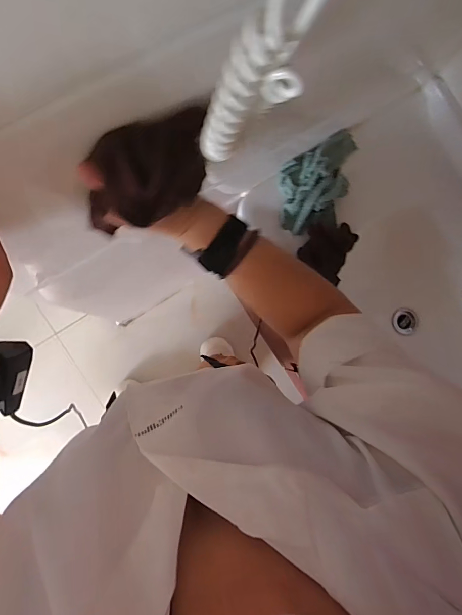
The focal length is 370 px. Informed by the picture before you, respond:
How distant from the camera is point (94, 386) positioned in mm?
1418

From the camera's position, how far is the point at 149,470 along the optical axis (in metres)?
0.26

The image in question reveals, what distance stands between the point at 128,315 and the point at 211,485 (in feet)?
4.07

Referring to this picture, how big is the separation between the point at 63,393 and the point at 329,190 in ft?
3.93

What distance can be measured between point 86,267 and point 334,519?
1.29 metres

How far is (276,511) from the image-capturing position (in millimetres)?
211

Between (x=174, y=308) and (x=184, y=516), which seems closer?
(x=184, y=516)

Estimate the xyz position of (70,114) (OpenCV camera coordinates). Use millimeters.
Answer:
(-107, -129, 248)

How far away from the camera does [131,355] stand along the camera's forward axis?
4.733 ft

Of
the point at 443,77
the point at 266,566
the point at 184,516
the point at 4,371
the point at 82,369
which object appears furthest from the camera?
the point at 82,369

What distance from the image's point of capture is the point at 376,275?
0.87 metres

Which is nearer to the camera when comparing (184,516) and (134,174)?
(184,516)

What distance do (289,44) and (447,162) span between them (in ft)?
2.31

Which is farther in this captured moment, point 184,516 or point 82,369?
point 82,369

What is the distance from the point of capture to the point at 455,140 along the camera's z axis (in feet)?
2.39

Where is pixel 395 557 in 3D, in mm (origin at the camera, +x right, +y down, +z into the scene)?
(80, 122, 183)

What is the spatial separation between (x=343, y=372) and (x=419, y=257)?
632 millimetres

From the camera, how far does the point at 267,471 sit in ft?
0.76

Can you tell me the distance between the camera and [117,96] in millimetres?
254

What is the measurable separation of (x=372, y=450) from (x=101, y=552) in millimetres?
180

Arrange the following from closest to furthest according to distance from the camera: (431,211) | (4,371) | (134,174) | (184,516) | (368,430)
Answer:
(184,516), (368,430), (134,174), (4,371), (431,211)

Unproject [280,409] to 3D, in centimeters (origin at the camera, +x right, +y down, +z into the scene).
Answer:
(4.0, 8.2, 30.0)

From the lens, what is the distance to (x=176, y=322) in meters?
1.47
